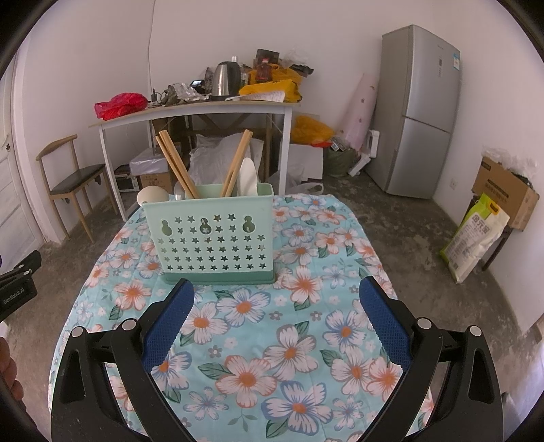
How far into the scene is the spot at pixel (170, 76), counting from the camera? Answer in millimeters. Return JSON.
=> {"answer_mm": 1597}
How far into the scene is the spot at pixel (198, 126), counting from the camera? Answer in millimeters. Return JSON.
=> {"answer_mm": 1811}
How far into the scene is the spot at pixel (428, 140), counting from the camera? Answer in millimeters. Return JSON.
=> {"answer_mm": 1352}
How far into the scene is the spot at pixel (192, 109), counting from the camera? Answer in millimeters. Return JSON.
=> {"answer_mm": 761}
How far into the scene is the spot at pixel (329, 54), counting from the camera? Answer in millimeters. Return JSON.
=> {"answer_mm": 1475}
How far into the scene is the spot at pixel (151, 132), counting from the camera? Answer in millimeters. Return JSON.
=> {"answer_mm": 1336}
